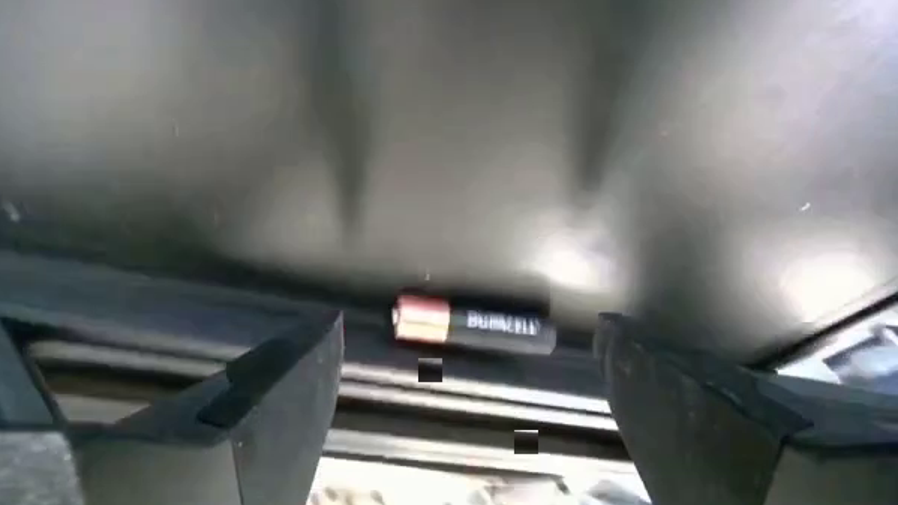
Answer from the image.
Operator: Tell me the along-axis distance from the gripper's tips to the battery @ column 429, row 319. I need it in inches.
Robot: 0.8 in
